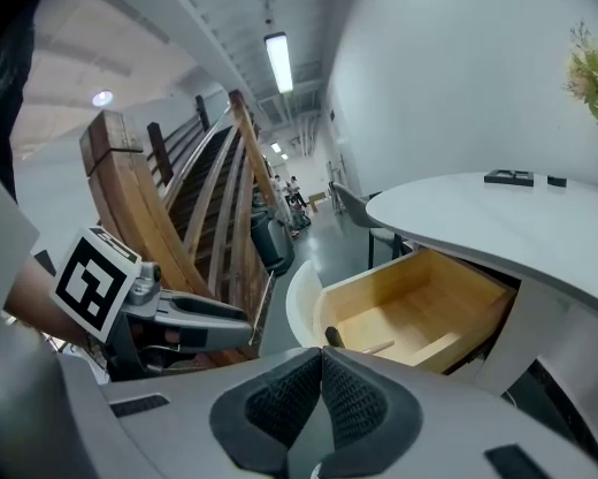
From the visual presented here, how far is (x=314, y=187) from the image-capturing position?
4.544 metres

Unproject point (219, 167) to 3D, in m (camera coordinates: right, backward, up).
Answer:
(-0.591, -1.214, 0.531)

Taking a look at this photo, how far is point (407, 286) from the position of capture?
0.369 m

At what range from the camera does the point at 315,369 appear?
0.083 metres

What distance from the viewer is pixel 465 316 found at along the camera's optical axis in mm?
243

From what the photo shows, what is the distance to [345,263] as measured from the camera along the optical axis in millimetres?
1756

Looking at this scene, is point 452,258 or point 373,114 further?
point 373,114

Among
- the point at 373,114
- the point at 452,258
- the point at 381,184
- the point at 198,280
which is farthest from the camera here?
the point at 381,184

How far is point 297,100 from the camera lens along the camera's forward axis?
2.937 metres

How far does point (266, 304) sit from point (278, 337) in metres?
0.388

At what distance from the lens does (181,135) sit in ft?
9.991

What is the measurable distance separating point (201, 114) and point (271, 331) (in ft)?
16.808

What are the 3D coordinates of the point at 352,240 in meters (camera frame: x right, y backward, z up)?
(0.716, -2.267, -0.001)

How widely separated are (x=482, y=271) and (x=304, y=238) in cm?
278.6

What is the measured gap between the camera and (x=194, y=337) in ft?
0.446

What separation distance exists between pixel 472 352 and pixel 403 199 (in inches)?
12.92

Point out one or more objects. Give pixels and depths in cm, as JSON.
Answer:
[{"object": "drawer", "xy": [409, 304], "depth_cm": 34.7}]

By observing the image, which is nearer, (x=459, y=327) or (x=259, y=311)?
(x=459, y=327)
